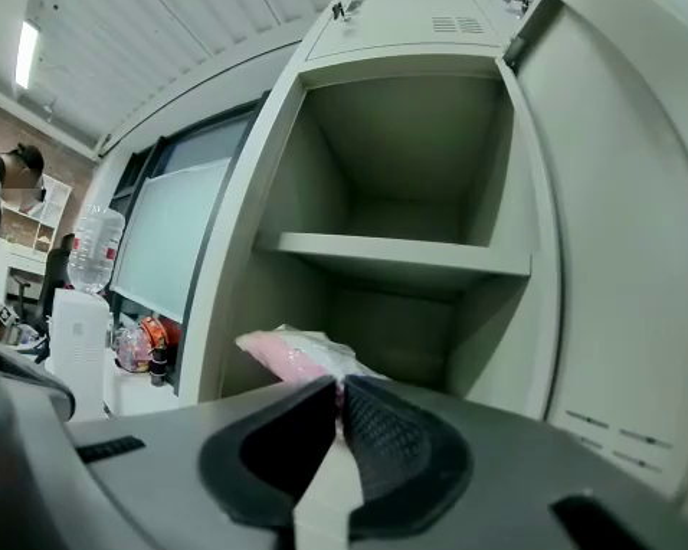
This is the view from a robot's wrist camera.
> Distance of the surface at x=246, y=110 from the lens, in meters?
Roughly 1.450 meters.
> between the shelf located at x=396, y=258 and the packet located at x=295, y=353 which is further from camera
The shelf, I'd say.
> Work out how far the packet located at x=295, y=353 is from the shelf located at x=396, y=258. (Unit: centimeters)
Around 11.9 centimeters.
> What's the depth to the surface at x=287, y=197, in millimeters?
295 millimeters from the camera.
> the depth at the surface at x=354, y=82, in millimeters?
About 223 millimeters.
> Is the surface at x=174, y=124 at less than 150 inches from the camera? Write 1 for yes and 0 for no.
1
